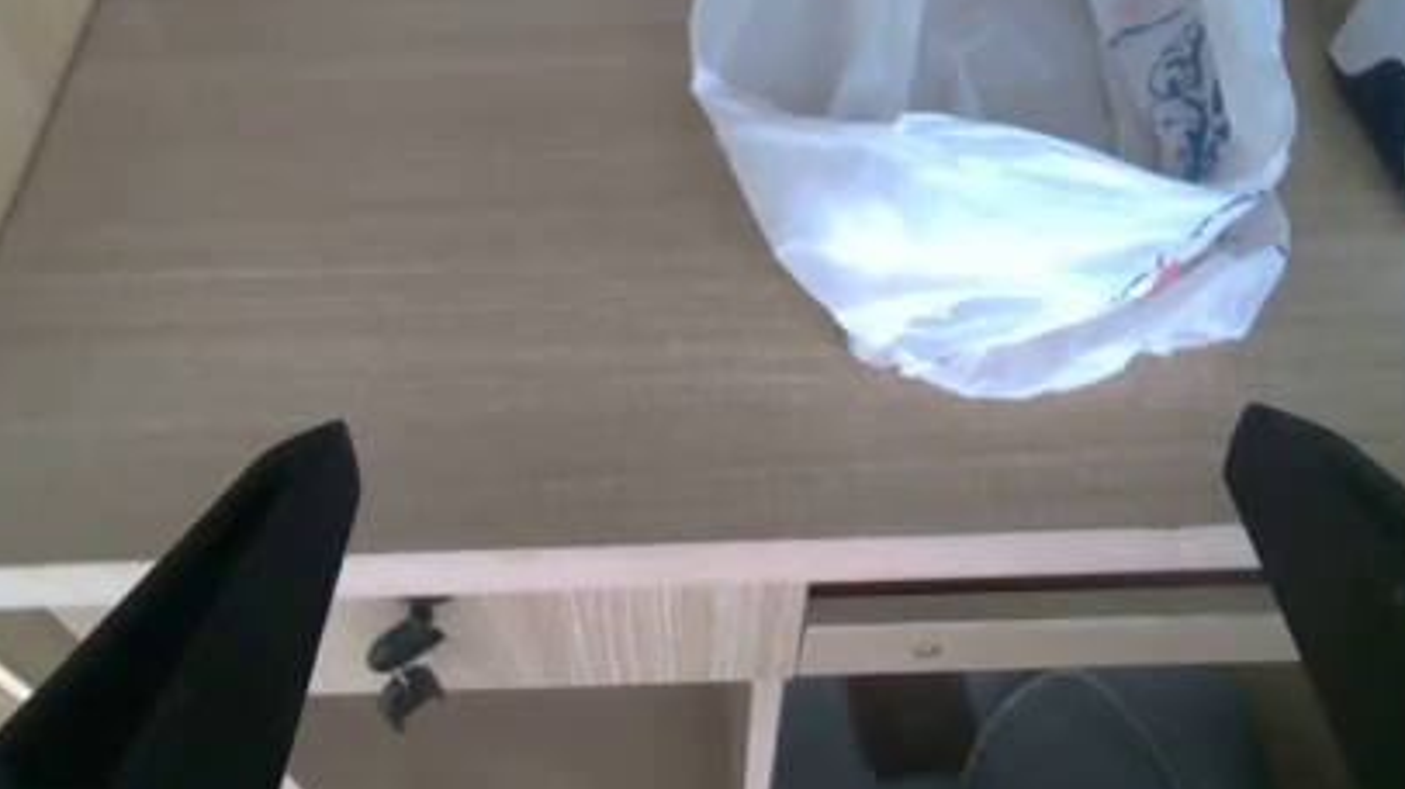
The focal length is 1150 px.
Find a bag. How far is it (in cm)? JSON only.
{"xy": [994, 81], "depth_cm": 50.5}
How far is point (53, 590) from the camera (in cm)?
38.8
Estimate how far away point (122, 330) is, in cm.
43.3
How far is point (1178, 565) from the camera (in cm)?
39.9
